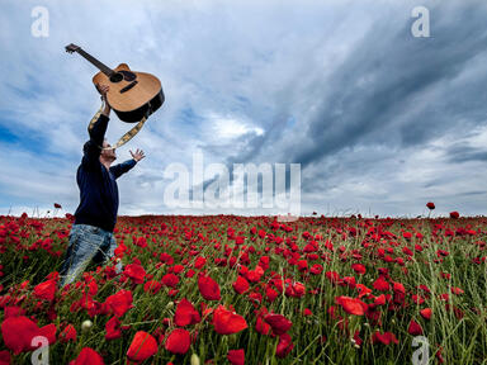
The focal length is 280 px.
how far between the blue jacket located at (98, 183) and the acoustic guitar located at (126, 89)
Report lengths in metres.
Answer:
1.42 m
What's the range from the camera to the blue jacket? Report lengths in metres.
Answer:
2.26 m
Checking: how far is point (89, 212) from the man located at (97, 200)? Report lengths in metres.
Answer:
0.11 m
